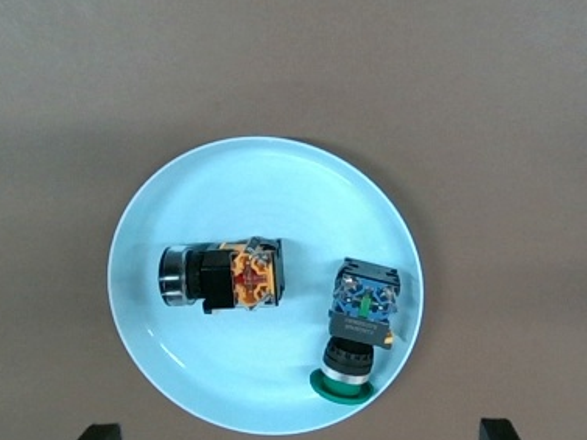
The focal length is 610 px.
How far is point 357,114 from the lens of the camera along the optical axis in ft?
1.119

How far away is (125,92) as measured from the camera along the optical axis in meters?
0.357

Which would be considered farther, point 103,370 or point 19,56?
point 103,370

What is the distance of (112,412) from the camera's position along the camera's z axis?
413 millimetres

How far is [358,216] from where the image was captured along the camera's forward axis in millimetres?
352

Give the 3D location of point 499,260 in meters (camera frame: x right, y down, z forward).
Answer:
(0.122, 0.024, 0.350)

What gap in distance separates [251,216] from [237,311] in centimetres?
6.2

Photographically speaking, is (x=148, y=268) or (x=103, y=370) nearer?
(x=148, y=268)

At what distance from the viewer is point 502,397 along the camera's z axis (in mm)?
371

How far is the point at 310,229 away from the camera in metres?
0.359

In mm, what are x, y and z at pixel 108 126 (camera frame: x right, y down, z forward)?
(-108, -55, 364)

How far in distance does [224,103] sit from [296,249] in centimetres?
9.5

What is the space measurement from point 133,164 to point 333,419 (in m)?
0.196

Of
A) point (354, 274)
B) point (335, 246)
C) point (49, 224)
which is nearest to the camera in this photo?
point (354, 274)

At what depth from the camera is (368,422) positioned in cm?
38.9

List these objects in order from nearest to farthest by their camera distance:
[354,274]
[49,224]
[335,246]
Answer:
[354,274]
[335,246]
[49,224]

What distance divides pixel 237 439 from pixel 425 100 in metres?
0.250

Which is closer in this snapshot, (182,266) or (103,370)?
(182,266)

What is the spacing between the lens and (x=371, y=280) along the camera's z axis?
335mm

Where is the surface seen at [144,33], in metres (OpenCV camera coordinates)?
(-0.084, -0.106, 0.347)

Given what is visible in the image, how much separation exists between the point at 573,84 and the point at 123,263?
10.98 inches

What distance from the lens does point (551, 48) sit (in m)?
0.316

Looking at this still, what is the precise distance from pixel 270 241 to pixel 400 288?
0.264 ft
